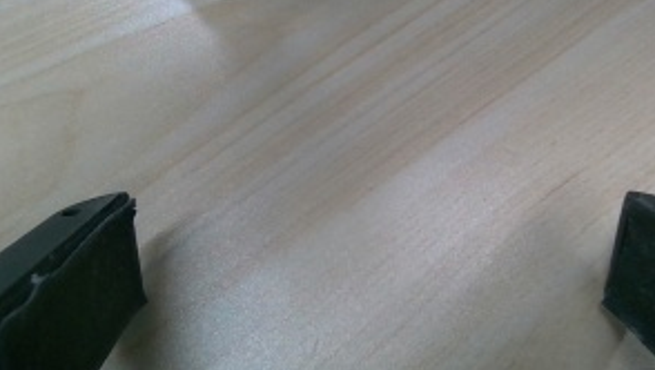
**Question:** Where along the depth axis is point (59, 368), counting from the camera? (Unit: m)
**Answer:** Roughly 0.064 m.

**Question:** Where along the depth axis is point (558, 215), counting from the camera? (Unit: m)
**Answer:** Roughly 0.107 m.

**Question:** Where along the depth axis is point (611, 39), counting from the camera? (Unit: m)
**Answer:** Roughly 0.128 m.

**Question:** Where along the depth axis is point (359, 268), counting from the camera? (Unit: m)
**Answer:** Roughly 0.102 m.

**Question:** Where along the depth axis is point (500, 21), counting from the camera? (Unit: m)
**Answer:** Roughly 0.130 m.

**Question:** Where along the depth axis is point (642, 297), counting from the camera? (Unit: m)
**Answer:** Roughly 0.079 m.

**Question:** If I'm looking through this camera, how far away is point (16, 41)? (Unit: m)
**Answer:** About 0.126 m.

**Question:** Measure how far point (59, 368) and point (558, 215) are from each other. (Unit: m)
**Answer:** That's roughly 0.098 m.

